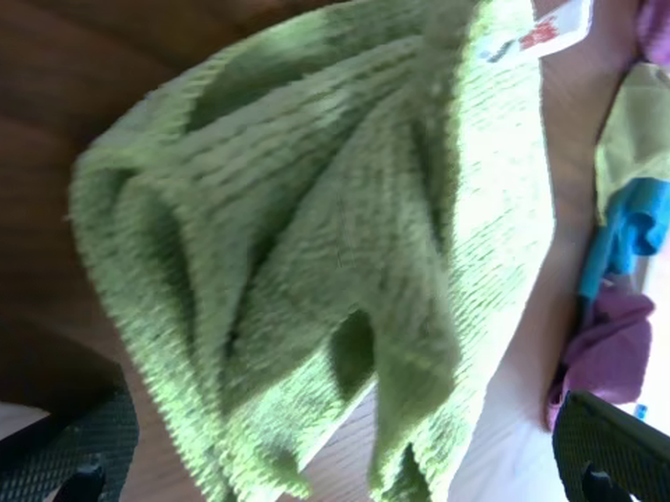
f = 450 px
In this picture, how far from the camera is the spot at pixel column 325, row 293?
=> roughly 8.3 centimeters
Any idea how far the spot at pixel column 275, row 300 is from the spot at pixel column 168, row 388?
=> roughly 2.8 centimeters
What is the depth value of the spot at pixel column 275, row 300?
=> roughly 8.4 centimeters
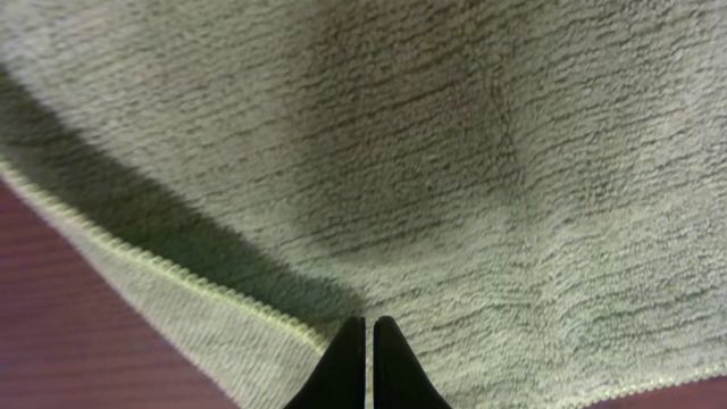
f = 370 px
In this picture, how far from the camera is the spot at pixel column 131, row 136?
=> roughly 11.4 centimeters
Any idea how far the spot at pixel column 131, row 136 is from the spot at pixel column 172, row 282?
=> roughly 4.9 centimeters
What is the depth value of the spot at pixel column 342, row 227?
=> roughly 11.7 centimeters
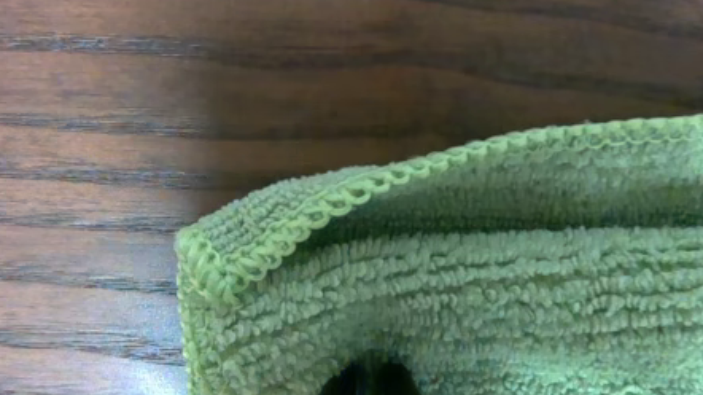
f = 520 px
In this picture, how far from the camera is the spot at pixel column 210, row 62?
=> roughly 8.5 centimeters
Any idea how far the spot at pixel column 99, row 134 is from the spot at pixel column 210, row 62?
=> roughly 2.3 centimeters
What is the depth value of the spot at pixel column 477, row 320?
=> roughly 8.4 centimeters
